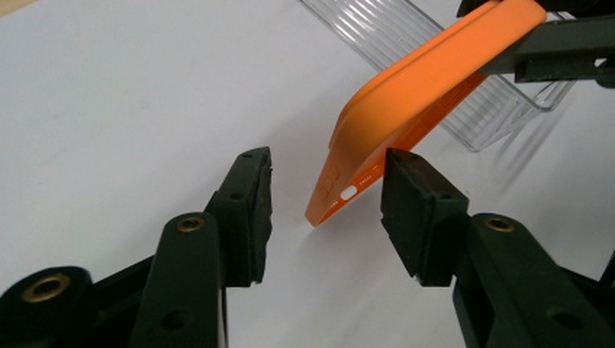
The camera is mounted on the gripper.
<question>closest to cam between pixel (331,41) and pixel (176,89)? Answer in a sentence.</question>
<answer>Checking pixel (331,41) against pixel (176,89), the one with less depth is pixel (176,89).</answer>
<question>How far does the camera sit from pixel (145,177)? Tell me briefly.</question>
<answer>Judging by eye, pixel (145,177) is 23.3 centimetres from the camera.</answer>
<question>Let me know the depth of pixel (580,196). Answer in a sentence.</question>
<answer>From where the picture was taken, pixel (580,196) is about 28.1 centimetres away.</answer>
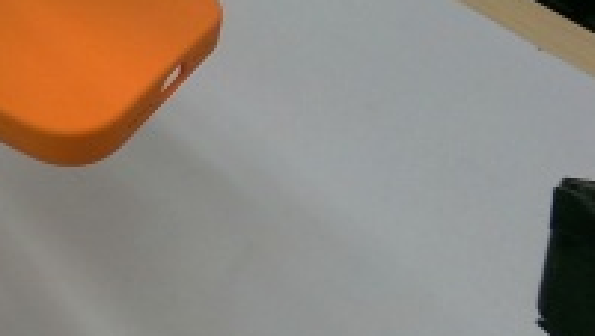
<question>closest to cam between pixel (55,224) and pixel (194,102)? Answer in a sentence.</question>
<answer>Checking pixel (55,224) against pixel (194,102), the one with less depth is pixel (55,224).</answer>
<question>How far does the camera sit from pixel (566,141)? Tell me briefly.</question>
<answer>Judging by eye, pixel (566,141) is 37.3 centimetres from the camera.</answer>
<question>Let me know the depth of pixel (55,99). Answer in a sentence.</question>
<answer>From where the picture was taken, pixel (55,99) is about 13.5 centimetres away.</answer>
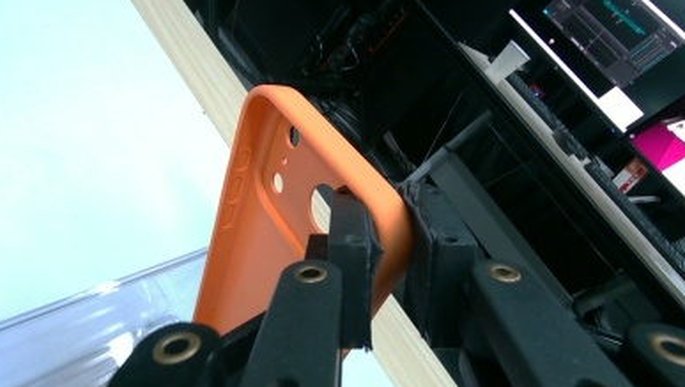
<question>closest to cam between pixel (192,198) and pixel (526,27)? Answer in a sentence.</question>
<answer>Checking pixel (192,198) against pixel (526,27), the one with less depth is pixel (192,198).</answer>
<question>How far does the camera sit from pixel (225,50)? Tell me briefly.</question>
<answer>Judging by eye, pixel (225,50) is 159.2 centimetres from the camera.</answer>
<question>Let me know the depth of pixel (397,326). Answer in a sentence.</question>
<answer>From where the picture was taken, pixel (397,326) is about 36.3 centimetres away.</answer>
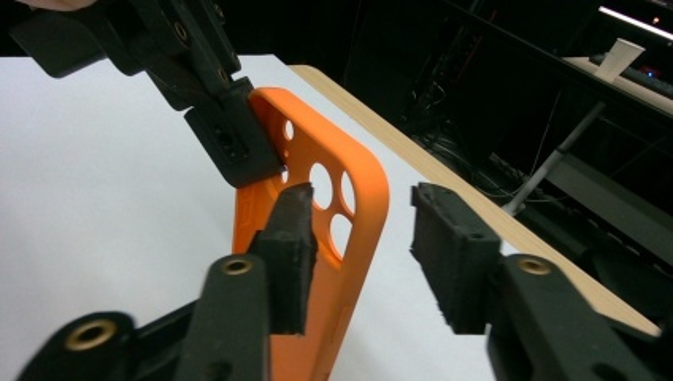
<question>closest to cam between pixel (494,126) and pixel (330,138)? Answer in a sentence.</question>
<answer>Checking pixel (494,126) against pixel (330,138), the one with less depth is pixel (330,138).</answer>
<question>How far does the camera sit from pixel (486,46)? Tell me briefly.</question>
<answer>Judging by eye, pixel (486,46) is 174.9 centimetres from the camera.</answer>
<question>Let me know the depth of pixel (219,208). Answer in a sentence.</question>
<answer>From where the picture was taken, pixel (219,208) is about 30.4 centimetres away.</answer>
